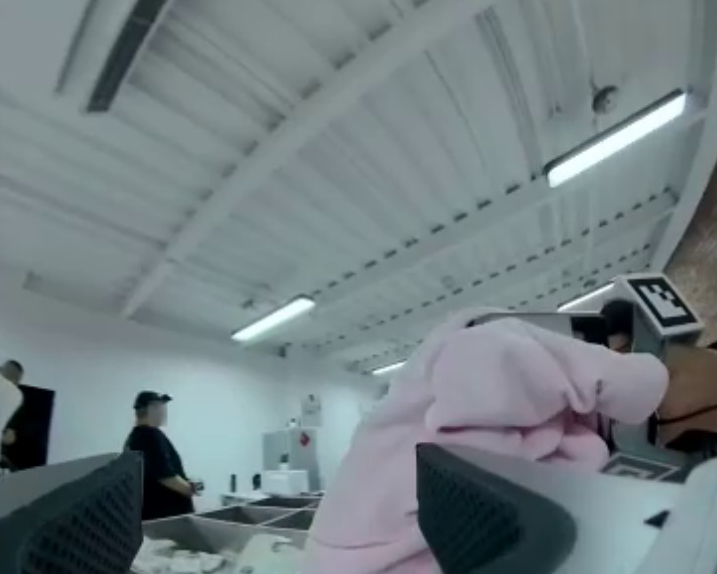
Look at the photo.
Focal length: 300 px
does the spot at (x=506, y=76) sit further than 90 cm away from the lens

yes

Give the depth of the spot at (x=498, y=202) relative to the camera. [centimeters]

264.2 cm

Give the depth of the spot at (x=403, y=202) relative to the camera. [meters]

2.496 m

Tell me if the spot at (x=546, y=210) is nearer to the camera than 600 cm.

yes

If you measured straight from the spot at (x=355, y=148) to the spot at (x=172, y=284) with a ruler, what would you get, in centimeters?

227.3 cm

